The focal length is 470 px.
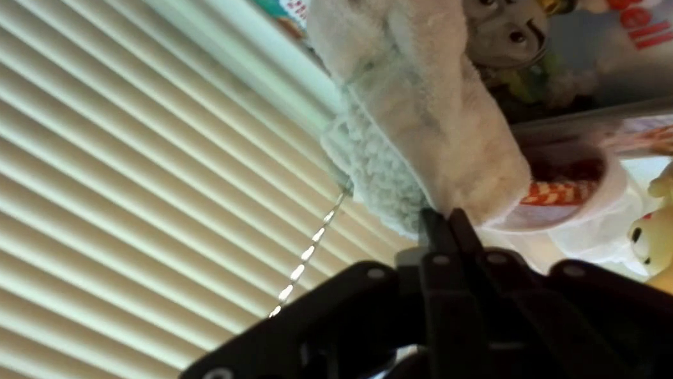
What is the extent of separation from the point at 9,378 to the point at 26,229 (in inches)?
3.52

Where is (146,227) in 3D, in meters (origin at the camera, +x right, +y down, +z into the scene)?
(-0.133, 0.027, 0.338)

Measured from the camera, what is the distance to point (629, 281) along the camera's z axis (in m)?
0.114

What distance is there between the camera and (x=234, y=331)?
36.8cm

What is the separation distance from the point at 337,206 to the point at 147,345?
18.1cm

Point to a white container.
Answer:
(620, 191)

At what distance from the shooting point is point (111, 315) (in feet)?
1.070

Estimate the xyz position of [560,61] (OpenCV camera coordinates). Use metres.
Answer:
(0.122, -0.070, 0.248)

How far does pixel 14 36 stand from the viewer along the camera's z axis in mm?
300

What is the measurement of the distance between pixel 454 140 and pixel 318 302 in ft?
0.265

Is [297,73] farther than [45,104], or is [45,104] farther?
[297,73]

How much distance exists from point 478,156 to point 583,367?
0.315 feet

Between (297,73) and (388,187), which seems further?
(297,73)

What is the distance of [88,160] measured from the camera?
0.320 metres

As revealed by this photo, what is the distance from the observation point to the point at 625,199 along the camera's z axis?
383 mm

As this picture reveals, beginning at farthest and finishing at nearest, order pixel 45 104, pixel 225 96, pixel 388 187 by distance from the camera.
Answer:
pixel 225 96 > pixel 45 104 > pixel 388 187

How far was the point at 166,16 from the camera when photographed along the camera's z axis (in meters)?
0.350

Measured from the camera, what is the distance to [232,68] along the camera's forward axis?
376mm

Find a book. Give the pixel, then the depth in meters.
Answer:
(626,59), 0.227 meters

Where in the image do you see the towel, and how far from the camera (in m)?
(415, 92), 0.160 m
